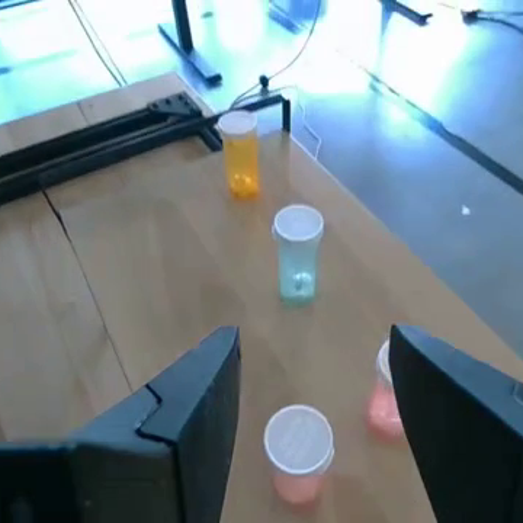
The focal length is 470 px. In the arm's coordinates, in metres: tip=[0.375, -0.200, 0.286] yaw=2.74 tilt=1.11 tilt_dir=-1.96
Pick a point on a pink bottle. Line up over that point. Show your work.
Pink bottle: pixel (299, 430)
Spot straight below the gripper: (314, 471)
Error right in the picture ≈ -0.005 m
Error up in the picture ≈ 0.015 m
Picture right, in the arm's axes = (cos(yaw), sin(yaw)) = (cos(2.74), sin(2.74)) = (-0.920, 0.391)
Picture up, in the arm's axes = (-sin(yaw), cos(yaw)) = (-0.391, -0.920)
Move = error right · picture right + error up · picture up = -0.005 · (-0.920, 0.391) + 0.015 · (-0.391, -0.920) = (-0.001, -0.016) m
Target = tip + move = (0.375, -0.200) + (-0.001, -0.016) = (0.374, -0.216) m
Length of the move = √((-0.001)² + (-0.016)²) = 0.016 m
Lined up before moving (within 0.02 m)? 0.016 < 0.02, so yes
